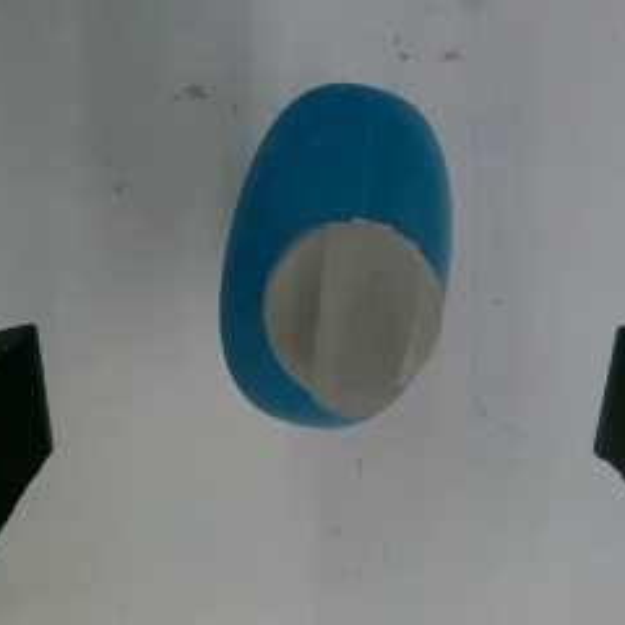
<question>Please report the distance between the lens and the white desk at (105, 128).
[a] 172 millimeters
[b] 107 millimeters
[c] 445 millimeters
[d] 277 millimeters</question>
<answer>d</answer>
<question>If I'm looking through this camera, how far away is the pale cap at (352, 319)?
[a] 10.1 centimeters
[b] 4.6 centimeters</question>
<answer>a</answer>
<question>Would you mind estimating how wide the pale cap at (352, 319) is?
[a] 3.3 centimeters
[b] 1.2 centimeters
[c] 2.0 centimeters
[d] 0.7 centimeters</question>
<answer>a</answer>
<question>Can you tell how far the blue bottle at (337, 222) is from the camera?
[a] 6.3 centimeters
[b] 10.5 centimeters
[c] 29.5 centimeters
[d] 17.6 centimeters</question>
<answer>b</answer>
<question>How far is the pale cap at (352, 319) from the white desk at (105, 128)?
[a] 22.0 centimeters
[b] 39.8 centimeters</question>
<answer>a</answer>
